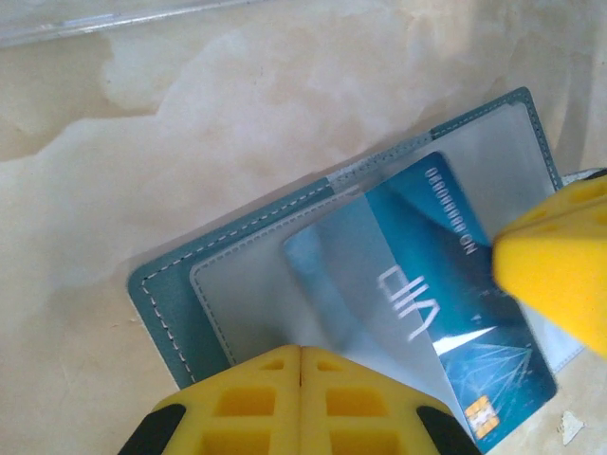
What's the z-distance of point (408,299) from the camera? Roughly 10.3cm.
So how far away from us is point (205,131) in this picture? 9.3cm.
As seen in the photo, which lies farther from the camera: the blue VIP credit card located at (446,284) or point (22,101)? The blue VIP credit card located at (446,284), it's more distant.
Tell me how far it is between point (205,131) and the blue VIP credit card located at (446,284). approx 7.8cm
